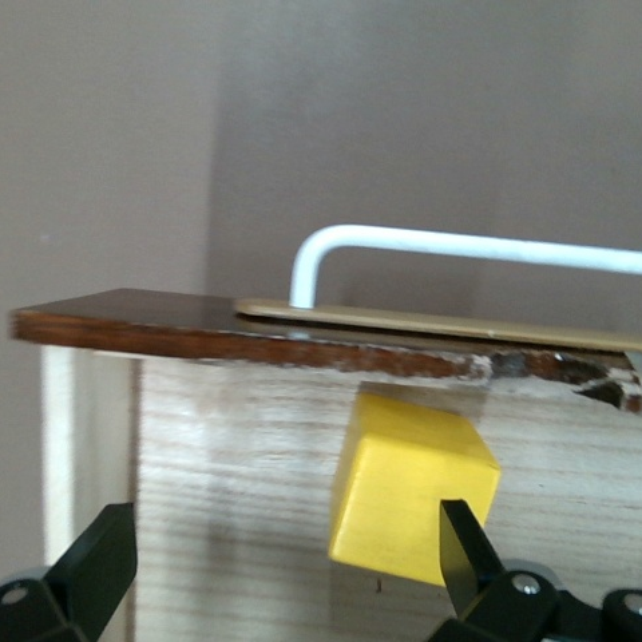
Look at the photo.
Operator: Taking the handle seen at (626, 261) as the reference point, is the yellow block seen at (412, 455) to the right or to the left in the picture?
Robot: left
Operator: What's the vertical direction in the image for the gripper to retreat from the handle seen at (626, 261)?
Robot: down
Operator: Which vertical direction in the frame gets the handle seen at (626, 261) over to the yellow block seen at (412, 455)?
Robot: down
